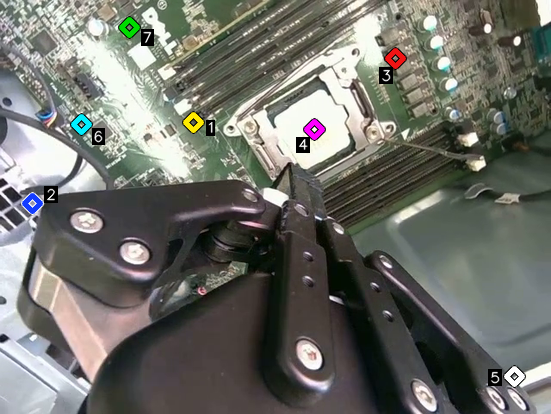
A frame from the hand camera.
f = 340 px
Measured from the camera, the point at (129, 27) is 204 mm away.
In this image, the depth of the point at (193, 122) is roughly 212 mm.
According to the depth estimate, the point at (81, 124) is 226 mm from the camera.
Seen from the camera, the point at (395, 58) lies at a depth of 216 mm.
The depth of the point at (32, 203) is 254 mm.
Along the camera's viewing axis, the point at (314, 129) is 228 mm out.
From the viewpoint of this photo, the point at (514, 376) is 131 mm away.
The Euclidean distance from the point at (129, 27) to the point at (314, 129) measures 130 mm.
